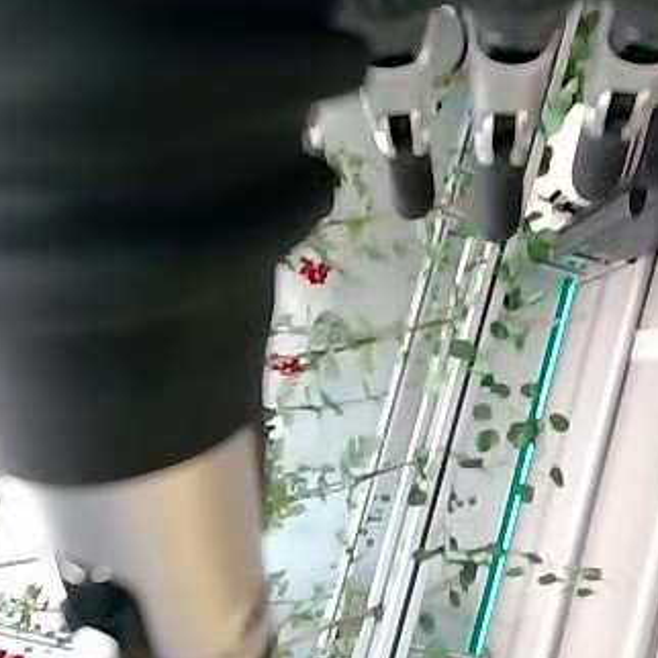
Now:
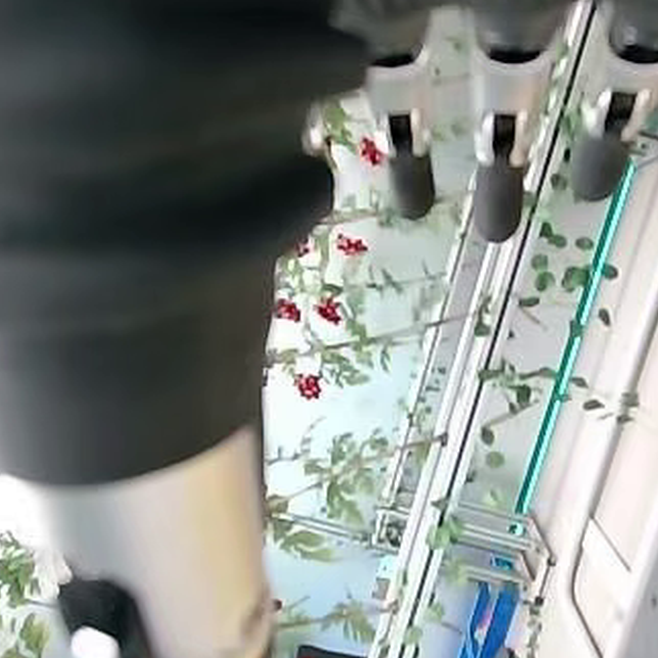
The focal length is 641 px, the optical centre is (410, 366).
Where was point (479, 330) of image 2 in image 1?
[414, 497]
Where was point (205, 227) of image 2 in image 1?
on the gripper
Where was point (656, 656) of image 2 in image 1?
out of view
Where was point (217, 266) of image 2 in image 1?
on the gripper
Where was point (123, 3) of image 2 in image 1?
on the gripper
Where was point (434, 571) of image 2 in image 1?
out of view
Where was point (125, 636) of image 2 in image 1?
on the gripper
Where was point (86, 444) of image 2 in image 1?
on the gripper
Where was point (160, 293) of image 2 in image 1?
on the gripper
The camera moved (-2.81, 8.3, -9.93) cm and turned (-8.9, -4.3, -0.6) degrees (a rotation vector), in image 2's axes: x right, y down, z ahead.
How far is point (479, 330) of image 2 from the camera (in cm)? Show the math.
Match in image 1: (414, 497)
Lens distortion: small
Without the rotation = (414, 497) rotated by (8.9, 4.3, 0.6) degrees = (461, 396)
Parallax in y = 396 - 330 = 66 px
Pixels from centre = 396 - 366 = 30 px
Depth = (focal length × move down - pixels from centre × move ahead) / parallax = (641 × 8.3 - 30 × (-9.93)) / 66 = (5320.3 - (-297.9)) / 66 = 5618.2 / 66 = 85.1 cm
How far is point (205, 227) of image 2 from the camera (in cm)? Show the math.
Match in image 1: it moves with the camera, so can't triangulate
Estimated depth ≈ 6.8 cm
